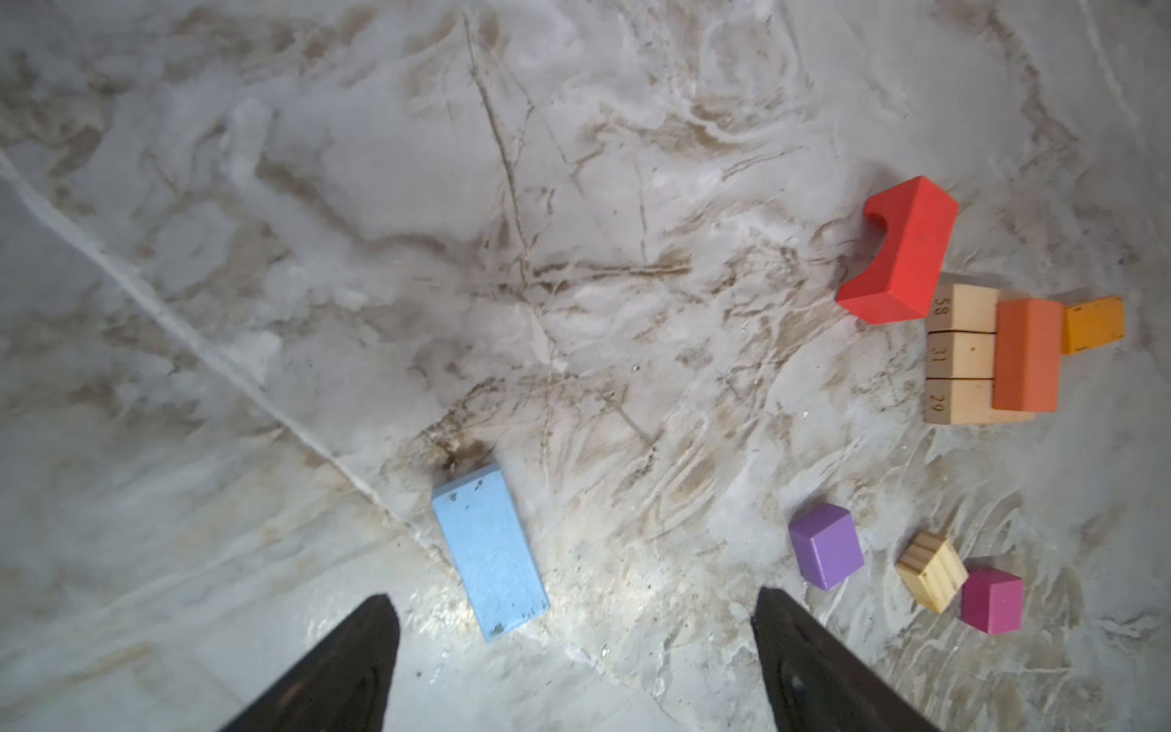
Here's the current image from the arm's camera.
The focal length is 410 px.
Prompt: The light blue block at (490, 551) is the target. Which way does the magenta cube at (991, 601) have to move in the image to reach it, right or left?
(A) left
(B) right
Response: A

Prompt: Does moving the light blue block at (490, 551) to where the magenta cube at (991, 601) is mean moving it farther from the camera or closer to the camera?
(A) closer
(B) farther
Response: B

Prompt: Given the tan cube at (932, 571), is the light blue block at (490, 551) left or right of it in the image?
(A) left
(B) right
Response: A

